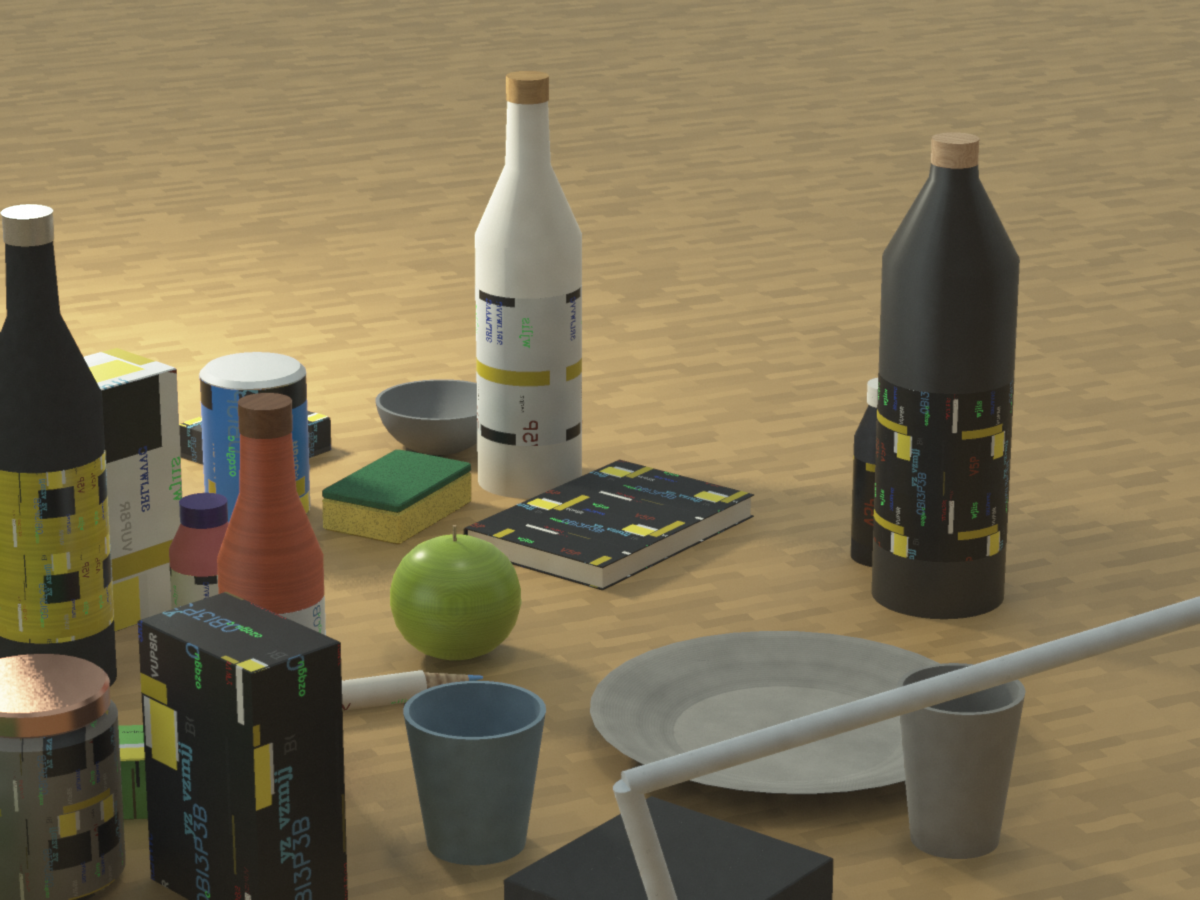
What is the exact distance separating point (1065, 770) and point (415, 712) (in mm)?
391

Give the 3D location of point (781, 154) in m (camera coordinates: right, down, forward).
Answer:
(0.184, -0.299, 3.244)

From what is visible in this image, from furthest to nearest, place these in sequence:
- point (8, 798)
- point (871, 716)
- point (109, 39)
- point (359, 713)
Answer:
point (109, 39), point (359, 713), point (8, 798), point (871, 716)

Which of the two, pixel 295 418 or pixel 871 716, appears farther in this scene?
pixel 295 418

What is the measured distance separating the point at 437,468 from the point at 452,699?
501mm

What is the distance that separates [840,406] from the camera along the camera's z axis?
2.496m

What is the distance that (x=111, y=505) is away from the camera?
203.9 cm

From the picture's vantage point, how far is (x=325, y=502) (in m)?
2.232

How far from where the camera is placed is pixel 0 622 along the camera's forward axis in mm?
1955

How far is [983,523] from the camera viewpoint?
207.4cm

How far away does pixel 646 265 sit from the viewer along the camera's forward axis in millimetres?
2865

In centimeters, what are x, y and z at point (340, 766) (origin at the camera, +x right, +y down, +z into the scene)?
(-13.7, 16.6, 168.5)

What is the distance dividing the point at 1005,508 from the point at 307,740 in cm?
60.8

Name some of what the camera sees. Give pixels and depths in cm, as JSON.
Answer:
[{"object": "bottle", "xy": [528, 312], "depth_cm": 225.4}]

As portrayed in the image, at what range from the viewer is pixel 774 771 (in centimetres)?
186.2

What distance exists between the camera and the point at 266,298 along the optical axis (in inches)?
108.97

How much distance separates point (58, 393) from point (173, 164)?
1.327m

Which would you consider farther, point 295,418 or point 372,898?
point 295,418
